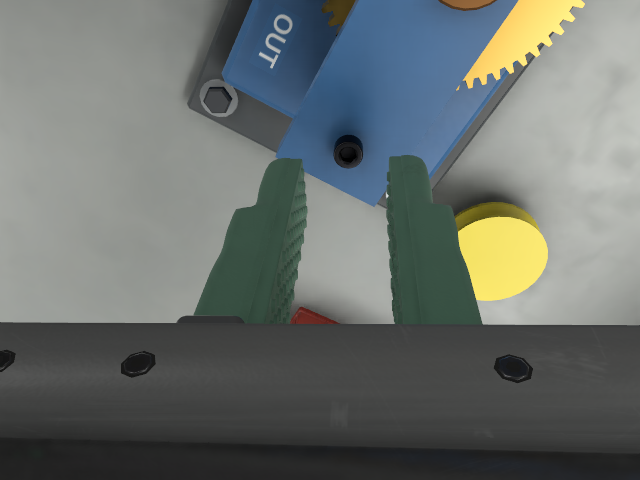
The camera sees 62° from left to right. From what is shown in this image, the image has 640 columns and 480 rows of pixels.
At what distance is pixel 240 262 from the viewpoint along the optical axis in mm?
114

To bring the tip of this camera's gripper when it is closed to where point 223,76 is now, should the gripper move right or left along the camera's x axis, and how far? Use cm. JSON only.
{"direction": "left", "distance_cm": 4.9}

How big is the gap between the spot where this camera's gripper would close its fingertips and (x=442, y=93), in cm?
4.3

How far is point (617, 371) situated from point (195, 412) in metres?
0.054

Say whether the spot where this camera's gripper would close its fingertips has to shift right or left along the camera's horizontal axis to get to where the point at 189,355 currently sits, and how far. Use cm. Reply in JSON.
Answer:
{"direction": "left", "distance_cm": 2.6}

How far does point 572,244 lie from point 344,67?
184 mm

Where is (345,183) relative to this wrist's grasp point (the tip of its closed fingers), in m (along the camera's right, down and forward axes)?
(0.001, -0.004, 0.027)

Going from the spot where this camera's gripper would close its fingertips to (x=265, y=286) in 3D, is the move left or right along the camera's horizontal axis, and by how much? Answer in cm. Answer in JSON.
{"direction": "left", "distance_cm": 1.9}

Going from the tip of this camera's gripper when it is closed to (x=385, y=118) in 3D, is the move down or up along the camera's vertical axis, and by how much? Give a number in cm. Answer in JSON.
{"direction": "up", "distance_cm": 2.3}

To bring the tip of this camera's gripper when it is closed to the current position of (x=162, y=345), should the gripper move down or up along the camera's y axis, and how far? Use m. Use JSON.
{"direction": "down", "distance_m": 0.031}

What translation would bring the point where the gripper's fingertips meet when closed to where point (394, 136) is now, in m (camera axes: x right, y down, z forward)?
(0.017, -0.018, 0.015)

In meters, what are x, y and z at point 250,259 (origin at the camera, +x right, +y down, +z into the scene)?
(-0.015, 0.004, 0.115)

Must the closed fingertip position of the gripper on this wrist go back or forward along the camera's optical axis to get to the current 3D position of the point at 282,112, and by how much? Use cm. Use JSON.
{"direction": "forward", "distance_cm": 7.3}

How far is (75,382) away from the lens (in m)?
0.072

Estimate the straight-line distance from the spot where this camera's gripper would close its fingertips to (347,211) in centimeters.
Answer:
12.2

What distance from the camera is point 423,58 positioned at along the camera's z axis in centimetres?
16.4

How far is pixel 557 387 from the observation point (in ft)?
0.218

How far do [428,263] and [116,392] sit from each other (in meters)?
0.065

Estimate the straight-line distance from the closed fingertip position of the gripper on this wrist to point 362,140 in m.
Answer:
0.025

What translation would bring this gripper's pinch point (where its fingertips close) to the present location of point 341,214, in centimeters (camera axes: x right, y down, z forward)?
(0.3, 0.3, 12.3)
